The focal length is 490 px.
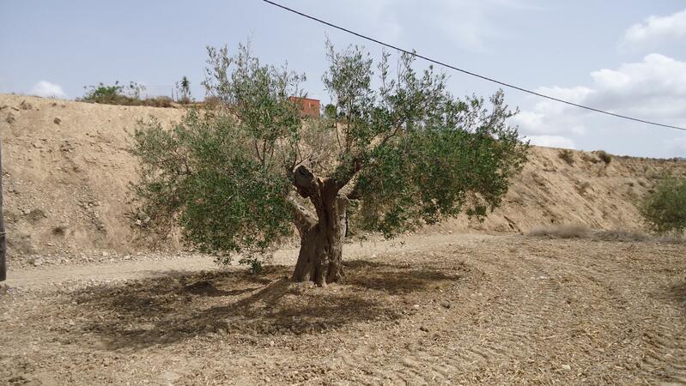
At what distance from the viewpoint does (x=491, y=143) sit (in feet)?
34.8

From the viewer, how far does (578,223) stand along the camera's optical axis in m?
29.6

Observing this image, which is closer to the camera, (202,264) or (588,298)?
(588,298)

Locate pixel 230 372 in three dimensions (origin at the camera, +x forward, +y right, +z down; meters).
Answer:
(6.11, -1.41, 2.26)

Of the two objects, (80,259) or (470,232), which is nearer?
(80,259)

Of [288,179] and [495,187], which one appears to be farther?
[495,187]

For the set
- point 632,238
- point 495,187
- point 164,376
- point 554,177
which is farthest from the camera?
point 554,177

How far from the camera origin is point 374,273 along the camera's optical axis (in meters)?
11.8

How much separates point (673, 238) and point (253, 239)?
16.0m

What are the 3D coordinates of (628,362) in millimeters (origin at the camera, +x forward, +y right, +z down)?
(6156, 3620, 2147)

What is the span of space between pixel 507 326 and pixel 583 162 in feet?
119

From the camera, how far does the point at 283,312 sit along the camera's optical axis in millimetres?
8367

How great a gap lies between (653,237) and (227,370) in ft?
57.3

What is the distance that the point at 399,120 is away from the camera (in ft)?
29.7

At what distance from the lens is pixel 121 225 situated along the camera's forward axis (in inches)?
711

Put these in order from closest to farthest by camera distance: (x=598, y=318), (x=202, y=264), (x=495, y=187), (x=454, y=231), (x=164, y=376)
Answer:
(x=164, y=376), (x=598, y=318), (x=495, y=187), (x=202, y=264), (x=454, y=231)

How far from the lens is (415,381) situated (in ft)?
18.7

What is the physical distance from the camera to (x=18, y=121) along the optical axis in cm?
2145

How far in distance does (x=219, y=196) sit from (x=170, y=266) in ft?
25.2

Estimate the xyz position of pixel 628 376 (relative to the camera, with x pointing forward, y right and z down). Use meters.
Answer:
(5.73, 3.36, 2.17)

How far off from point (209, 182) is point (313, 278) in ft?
9.76

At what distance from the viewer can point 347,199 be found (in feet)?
32.0

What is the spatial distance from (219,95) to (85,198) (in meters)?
11.9
